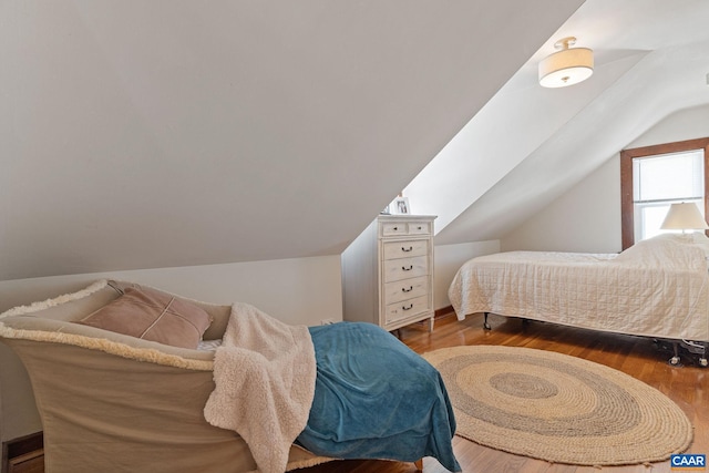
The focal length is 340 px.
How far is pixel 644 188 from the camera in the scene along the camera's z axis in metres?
4.13

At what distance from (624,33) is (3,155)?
121 inches

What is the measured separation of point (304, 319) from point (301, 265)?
409 mm

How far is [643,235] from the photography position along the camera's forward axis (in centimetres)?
415

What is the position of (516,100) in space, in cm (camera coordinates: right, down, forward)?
(139, -117, 290)

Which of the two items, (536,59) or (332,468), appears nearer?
(332,468)

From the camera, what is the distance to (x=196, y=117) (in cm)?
119

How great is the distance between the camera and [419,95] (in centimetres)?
162

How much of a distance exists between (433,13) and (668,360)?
113 inches

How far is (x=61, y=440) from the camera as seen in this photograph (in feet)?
3.33

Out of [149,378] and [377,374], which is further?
[377,374]

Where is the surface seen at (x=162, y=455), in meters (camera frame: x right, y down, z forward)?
(-0.61, 0.69, 1.07)

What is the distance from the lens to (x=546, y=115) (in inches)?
108

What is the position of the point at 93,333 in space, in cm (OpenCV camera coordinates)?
(-76, 29, 99)

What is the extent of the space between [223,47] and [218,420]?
115 centimetres

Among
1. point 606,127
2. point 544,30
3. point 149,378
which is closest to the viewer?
point 149,378

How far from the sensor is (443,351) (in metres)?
2.68

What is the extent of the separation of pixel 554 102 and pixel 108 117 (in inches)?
117

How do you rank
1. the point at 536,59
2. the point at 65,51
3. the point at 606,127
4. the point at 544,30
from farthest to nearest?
the point at 606,127 > the point at 536,59 > the point at 544,30 > the point at 65,51

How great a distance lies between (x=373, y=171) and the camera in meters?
1.99

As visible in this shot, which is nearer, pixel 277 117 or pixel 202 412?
pixel 202 412

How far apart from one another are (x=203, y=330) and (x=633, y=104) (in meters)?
3.95

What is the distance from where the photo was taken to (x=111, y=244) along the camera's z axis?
5.15 ft
